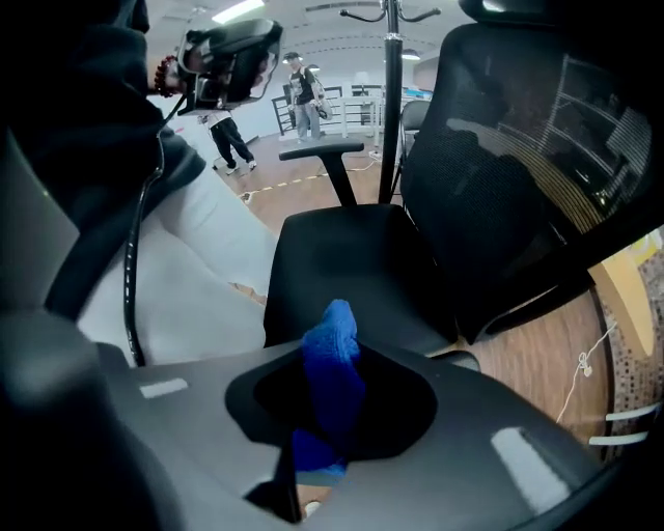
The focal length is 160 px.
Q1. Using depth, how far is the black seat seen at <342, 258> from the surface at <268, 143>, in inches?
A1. 157.9 in

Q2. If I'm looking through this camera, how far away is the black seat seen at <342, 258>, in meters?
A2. 0.431 m

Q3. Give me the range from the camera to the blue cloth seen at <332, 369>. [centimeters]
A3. 7.3 cm

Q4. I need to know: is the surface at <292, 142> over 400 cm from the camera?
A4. nope

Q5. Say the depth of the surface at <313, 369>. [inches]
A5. 2.9 in

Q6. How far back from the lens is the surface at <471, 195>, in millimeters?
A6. 212 mm

